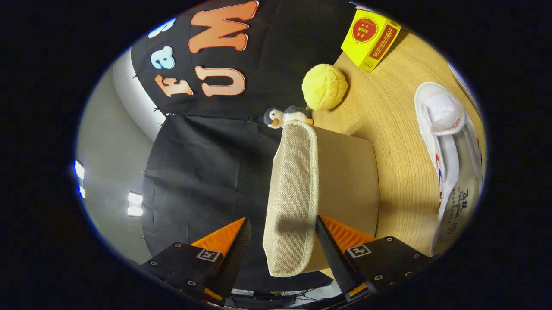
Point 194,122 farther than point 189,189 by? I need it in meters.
approximately 0.190 m

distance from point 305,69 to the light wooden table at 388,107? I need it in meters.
approximately 0.522 m

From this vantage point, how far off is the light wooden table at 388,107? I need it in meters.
approximately 0.193 m

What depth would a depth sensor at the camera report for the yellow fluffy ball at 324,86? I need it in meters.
approximately 0.309 m

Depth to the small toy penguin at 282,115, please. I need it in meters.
approximately 0.581 m

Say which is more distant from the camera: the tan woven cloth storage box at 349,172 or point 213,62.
point 213,62

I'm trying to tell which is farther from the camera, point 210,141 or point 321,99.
point 210,141

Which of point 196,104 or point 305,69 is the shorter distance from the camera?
point 305,69

